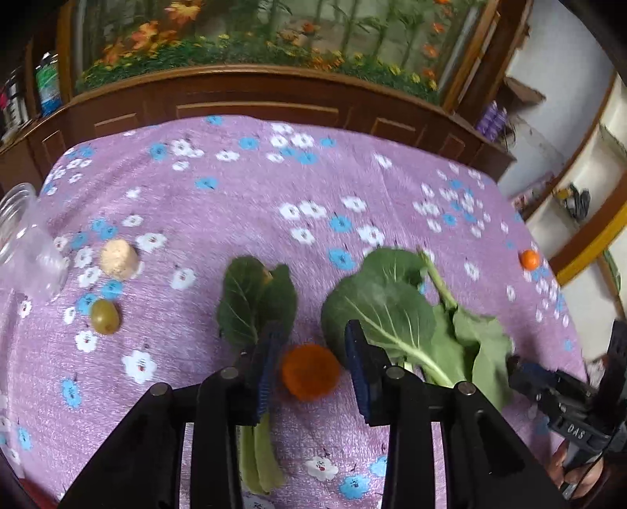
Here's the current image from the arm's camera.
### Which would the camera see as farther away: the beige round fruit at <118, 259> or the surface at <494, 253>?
The surface at <494, 253>

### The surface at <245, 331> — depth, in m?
About 0.14 m

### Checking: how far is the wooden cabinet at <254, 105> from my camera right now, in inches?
About 31 in

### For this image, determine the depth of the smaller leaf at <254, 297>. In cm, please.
About 15 cm

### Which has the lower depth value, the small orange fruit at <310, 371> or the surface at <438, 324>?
The small orange fruit at <310, 371>

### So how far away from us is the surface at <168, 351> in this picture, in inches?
About 5 in

